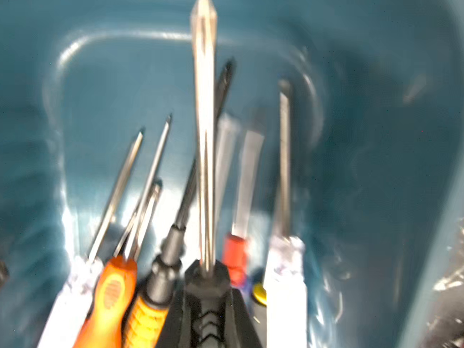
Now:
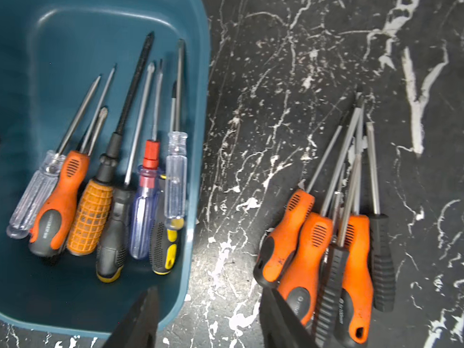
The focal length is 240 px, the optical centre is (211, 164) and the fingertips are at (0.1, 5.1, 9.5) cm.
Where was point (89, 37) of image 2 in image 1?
[135, 73]
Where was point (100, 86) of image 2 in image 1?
[145, 150]
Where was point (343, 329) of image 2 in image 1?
out of view
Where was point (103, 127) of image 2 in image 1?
[155, 214]
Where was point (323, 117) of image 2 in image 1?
out of view
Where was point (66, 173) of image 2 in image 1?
[103, 302]
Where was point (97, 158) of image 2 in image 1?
[148, 263]
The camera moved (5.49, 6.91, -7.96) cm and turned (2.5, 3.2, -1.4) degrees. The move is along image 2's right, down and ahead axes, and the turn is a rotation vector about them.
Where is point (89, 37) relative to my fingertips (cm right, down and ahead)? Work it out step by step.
Same point in image 1: (135, 73)
Lens distortion: small, but non-square pixels can throw off triangulation
Depth ≈ 21.2 cm
Right of the camera ≈ -10.8 cm
Down from the camera ≈ -10.5 cm
Offset = (right, down, depth) - fingertips = (-10.8, -10.5, 21.2) - (0.1, 5.1, 9.5) = (-10.9, -15.6, 11.7) cm
Would the fingertips close on that exact spot? no
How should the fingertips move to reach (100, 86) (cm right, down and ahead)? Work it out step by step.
Same point in image 1: (145, 150)
Lens distortion: small
Without the rotation = (145, 150) rotated by (-2.5, -3.2, 1.4) degrees = (131, 159)
Disparity in y = 159 - 86 = 73 px
Pixels from centre = 159 - 164 = -5 px
Depth = (focal length · move down - pixels from centre · move ahead) / disparity = (240 · 6.91 - (-5) · (-7.96)) / 73 = (1658.4 - 39.8) / 73 = 1618.6 / 73 = 22.2 cm
Right of the camera ≈ -10.2 cm
Down from the camera ≈ -6.8 cm
Offset = (right, down, depth) - fingertips = (-10.2, -6.8, 22.2) - (0.1, 5.1, 9.5) = (-10.3, -11.9, 12.7) cm
Would the fingertips close on that exact spot? no
